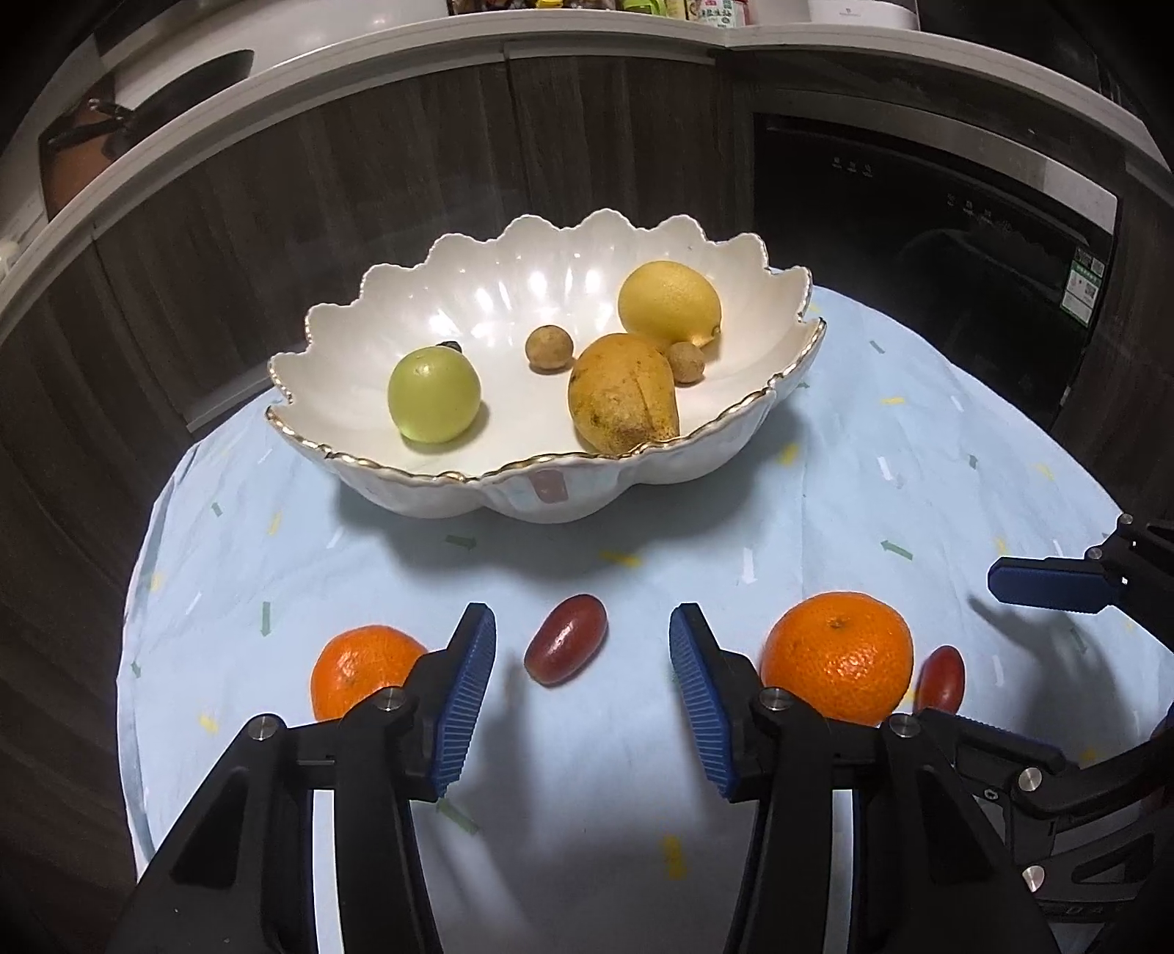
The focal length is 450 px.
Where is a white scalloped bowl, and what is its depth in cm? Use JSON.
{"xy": [412, 483], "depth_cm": 12.8}
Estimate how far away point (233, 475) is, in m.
0.234
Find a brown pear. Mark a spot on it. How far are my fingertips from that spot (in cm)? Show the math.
Where the fingertips would meet: pixel (580, 617), depth ≈ 13.1 cm
Brown pear: pixel (622, 394), depth ≈ 18.3 cm
Ahead = object depth - fingertip depth = 18.3 - 13.1 = 5.2 cm
Right of the fingertips ≈ 1.7 cm
Down from the fingertips ≈ -7.8 cm
Straight-line distance = √(ahead² + right² + down²) = √(5.2² + 1.7² + (-7.8)²) = 9.5 cm
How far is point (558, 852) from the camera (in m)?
0.101
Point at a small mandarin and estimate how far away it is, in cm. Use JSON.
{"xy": [364, 668], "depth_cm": 11.3}
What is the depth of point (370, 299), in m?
0.260
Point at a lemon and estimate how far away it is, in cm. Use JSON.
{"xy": [670, 303], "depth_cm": 22.1}
